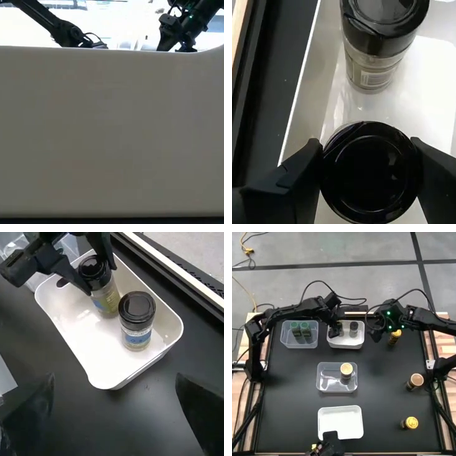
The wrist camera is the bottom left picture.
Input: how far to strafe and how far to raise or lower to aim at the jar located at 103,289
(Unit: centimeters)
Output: left 0.2; up 3.0
